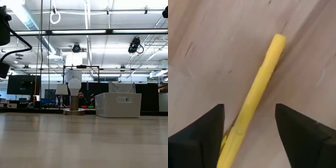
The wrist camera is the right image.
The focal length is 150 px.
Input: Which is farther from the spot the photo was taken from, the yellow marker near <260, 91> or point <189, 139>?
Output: the yellow marker near <260, 91>
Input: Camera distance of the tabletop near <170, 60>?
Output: 10.5 cm
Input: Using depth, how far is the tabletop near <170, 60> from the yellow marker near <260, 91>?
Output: 6.9 cm
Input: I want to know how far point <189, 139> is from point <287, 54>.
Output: 8.3 cm
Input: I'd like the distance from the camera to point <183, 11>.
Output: 9.9 cm
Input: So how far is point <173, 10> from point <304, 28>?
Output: 9.0 cm
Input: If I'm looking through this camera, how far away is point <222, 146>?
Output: 11.6 cm
